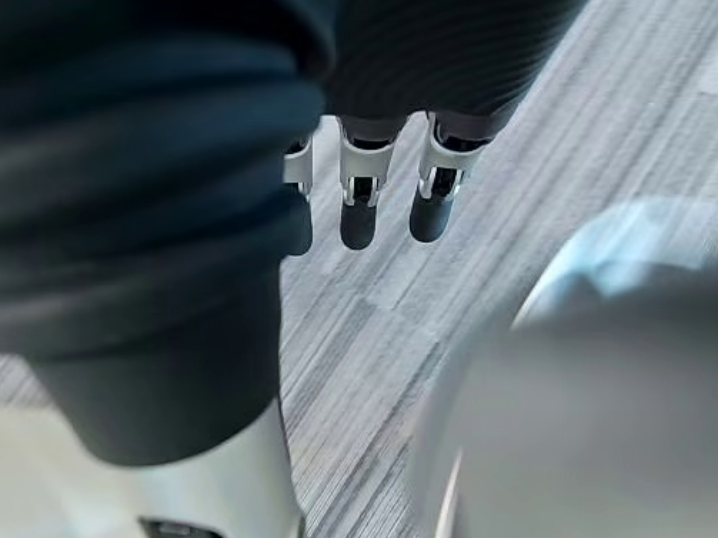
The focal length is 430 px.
How far apart are point <448, 176> and point <357, 30> in real space, point to point? A rough figure will do.
94 millimeters
How far apart are point <664, 153> and point <99, 22> in real space, point to point? A rough figure will do.
678 millimeters
How far apart are point <233, 398> and point <541, 14> in real space, point to point? A rough figure will do.
80 millimeters
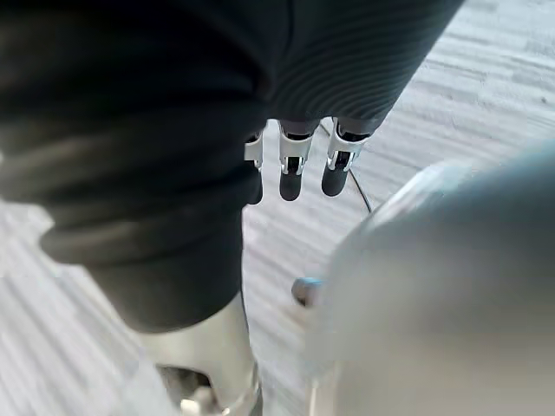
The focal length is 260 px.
How far apart are point <174, 203> and point <150, 301> in real space, point to point? A rough figure will do.
24 millimeters
How far apart are point <261, 340> and point <127, 357> in real space, point to point? A rough figure will do.
337 millimeters
How far apart are point <123, 331> and point <418, 44> in real space, point to point? A rough figure will do.
793 millimeters
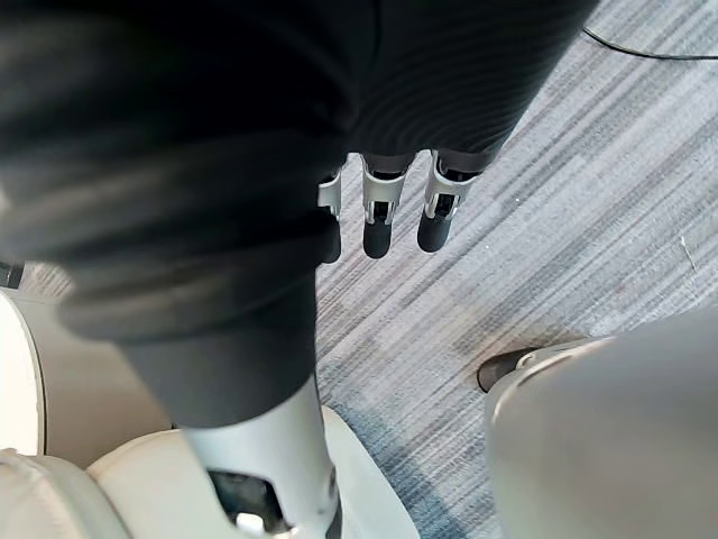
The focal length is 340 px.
How far apart are point <536, 265> and point <386, 185> in real space, point to point? A rough figure will do.
475 millimeters
How far apart are point <329, 396> and point <295, 447> in real space, point to point? A rough figure will do.
554 millimeters
How far apart are point <370, 91> and point <649, 457> in real space, point to point? A rough figure will do.
206 millimeters
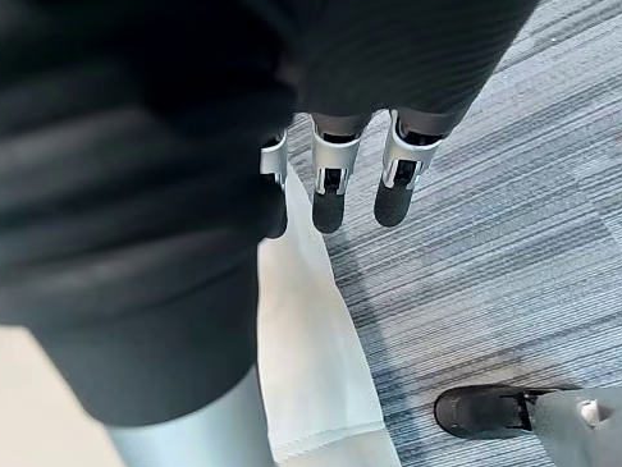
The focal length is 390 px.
How far apart are point <342, 17> and point <5, 458> in real space, point to point? A rough figure will do.
344 millimeters
How far apart are point <305, 36> and point <316, 81> in real space, point to point? A rough figure will do.
14 millimeters
How far apart are point <520, 159> and point <554, 210> in real space, point to point? A rough figure will do.
92 millimeters
